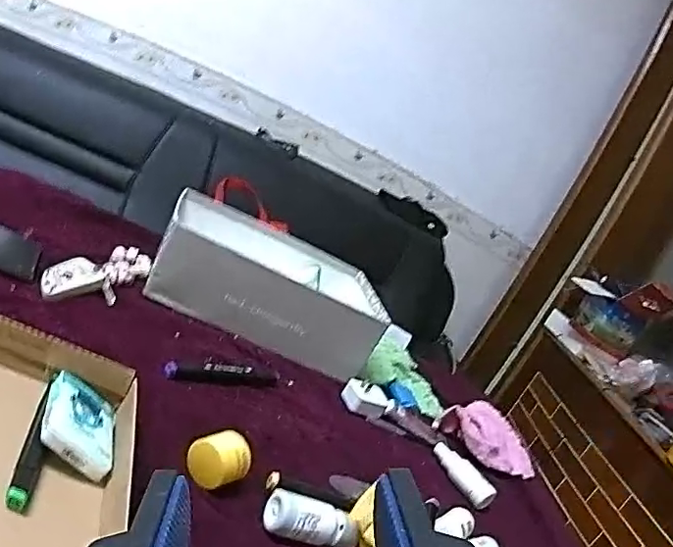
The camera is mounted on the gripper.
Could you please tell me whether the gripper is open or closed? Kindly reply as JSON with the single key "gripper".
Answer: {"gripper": "open"}
How far from the camera would you say pixel (557, 88) is? In cm, please.
Answer: ~195.0 cm.
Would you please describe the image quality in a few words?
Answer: Slightly soft and grainy, adequately lit
What is the Euclidean distance between pixel (199, 379) and the yellow jar at (220, 461)? In cm, please.
Answer: ~15.2 cm.
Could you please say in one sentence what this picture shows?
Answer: A tilted view from a gripper shows a surface covered in dark maroon cloth and scattered with bottles, markers, cloths, a cardboard box and a grey gift box or bag, with a black sofa behind and a cluttered wooden cabinet to the right.
Quick one: how much further out is the yellow jar at (220, 461) than the green-tipped marker at (25, 459)? In cm, please.
Answer: ~9.4 cm.
Please report how much more distance separates the camera from pixel (485, 425) than from the white bottle at (308, 520). In cm, please.
Answer: ~34.3 cm.
